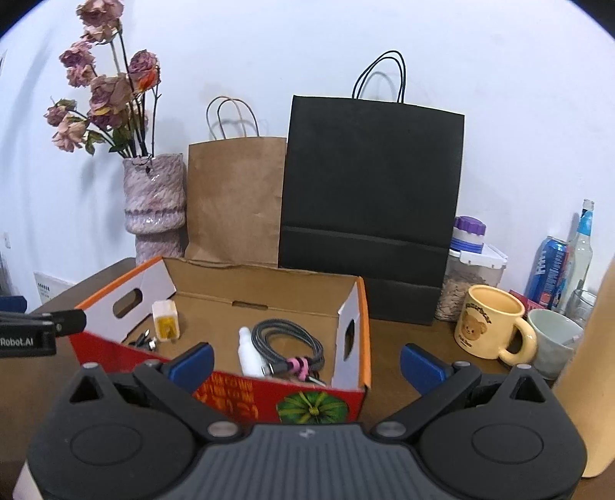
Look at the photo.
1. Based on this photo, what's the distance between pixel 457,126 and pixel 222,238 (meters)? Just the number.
0.425
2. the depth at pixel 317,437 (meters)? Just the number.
0.054
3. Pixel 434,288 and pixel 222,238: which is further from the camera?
pixel 222,238
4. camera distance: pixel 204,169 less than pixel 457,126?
no
